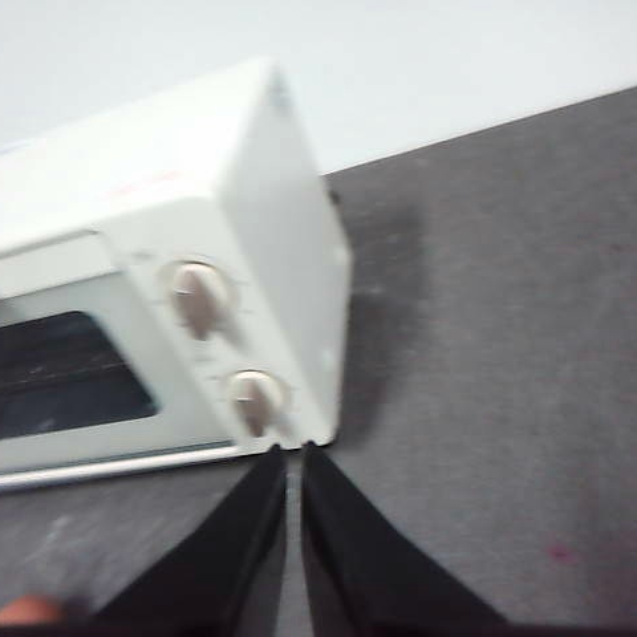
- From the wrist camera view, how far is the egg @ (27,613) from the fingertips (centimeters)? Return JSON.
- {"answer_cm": 28.8}
